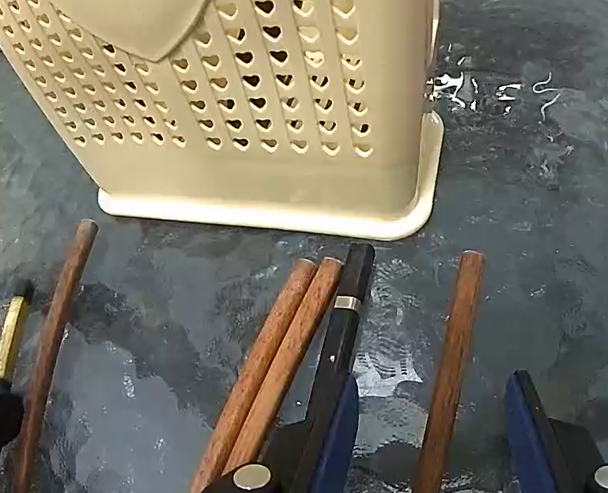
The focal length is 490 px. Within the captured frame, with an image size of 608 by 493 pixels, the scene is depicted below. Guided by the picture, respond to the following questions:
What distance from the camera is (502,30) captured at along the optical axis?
0.710ft

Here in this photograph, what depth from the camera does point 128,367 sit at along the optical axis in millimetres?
152

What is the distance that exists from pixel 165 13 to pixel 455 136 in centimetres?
11.9

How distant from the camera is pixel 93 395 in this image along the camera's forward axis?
5.86 inches

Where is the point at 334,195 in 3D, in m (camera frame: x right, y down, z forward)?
(0.009, -0.015, 0.150)

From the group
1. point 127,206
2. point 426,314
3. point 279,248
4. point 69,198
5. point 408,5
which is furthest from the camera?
point 69,198

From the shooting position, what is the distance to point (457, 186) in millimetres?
165

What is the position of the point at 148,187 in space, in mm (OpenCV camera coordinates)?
(-59, -22, 176)

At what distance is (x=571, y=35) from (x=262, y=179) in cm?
17.8

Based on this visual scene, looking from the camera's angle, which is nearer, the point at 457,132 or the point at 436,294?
the point at 436,294

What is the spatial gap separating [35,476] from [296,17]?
0.16 m

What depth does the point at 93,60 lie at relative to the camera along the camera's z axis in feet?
0.41

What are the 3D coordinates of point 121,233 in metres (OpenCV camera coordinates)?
(-0.073, -0.005, 0.186)

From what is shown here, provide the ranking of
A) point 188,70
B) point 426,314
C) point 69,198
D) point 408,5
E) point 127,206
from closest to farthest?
point 408,5 → point 188,70 → point 426,314 → point 127,206 → point 69,198

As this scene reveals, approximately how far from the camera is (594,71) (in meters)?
0.19

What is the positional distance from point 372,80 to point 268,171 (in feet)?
0.16

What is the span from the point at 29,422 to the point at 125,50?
123 millimetres

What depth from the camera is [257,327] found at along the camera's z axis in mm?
150

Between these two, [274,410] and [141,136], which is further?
[141,136]

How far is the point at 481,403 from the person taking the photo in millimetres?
122

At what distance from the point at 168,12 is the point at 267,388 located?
3.87 inches

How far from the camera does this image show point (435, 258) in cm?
15.0

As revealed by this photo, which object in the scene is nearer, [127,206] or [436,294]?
[436,294]
